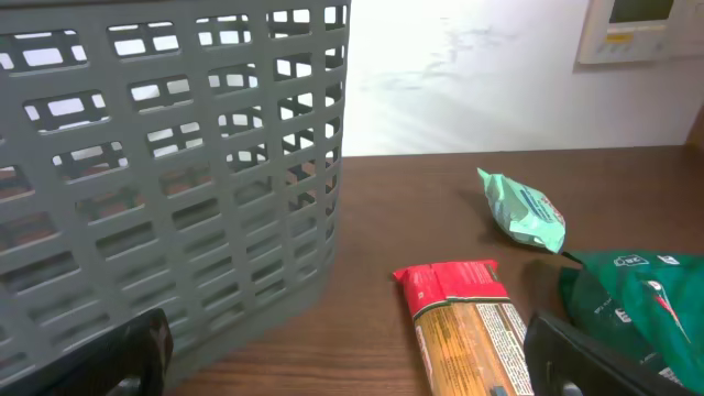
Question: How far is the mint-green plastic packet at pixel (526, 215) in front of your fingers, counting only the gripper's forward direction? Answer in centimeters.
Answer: 25.2

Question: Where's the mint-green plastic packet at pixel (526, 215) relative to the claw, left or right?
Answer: right

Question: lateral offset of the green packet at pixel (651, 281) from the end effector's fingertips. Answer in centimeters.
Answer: right by 20.2

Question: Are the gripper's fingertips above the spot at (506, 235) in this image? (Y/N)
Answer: N

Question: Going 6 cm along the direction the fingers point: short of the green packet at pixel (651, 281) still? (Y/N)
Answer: Y

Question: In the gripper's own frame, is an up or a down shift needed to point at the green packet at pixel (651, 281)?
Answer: down

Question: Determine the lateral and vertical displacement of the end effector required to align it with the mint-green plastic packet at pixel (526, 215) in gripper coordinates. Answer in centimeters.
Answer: right by 18.0, down by 9.7

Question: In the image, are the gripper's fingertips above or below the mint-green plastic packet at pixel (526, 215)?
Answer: below

